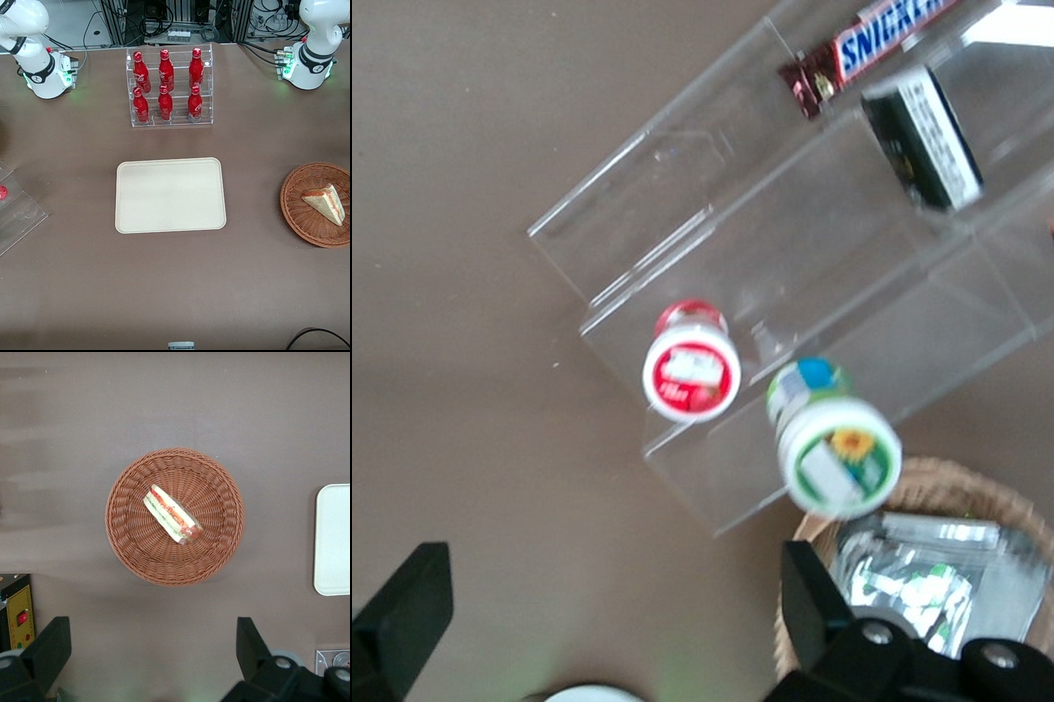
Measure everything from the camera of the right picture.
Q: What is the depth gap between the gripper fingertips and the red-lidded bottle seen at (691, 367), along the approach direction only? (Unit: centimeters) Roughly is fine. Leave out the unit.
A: 16
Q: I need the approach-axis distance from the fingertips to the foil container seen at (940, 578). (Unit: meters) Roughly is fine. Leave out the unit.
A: 0.30
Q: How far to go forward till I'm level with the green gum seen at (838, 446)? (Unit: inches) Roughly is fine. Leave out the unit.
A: 4
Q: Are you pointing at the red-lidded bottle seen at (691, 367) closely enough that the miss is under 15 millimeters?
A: No
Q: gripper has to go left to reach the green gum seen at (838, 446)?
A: No
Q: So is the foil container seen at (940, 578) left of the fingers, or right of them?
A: right
